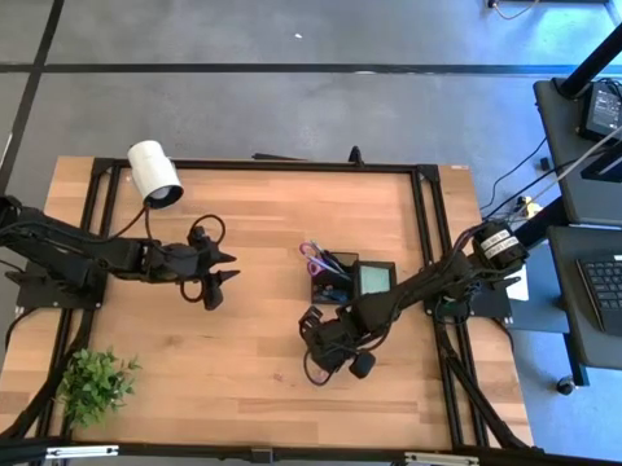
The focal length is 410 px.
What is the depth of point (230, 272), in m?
0.905
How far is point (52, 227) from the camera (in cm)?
71.0
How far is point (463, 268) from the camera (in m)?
0.665
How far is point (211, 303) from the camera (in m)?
0.835
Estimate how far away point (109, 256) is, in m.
0.760
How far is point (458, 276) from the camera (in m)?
0.663
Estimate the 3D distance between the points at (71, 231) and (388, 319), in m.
0.587
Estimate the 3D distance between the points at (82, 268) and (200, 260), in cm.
29.6
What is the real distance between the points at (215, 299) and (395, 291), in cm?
34.4
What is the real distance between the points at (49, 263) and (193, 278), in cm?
29.6
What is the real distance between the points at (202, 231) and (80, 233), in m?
0.256
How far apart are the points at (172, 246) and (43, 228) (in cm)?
21.9
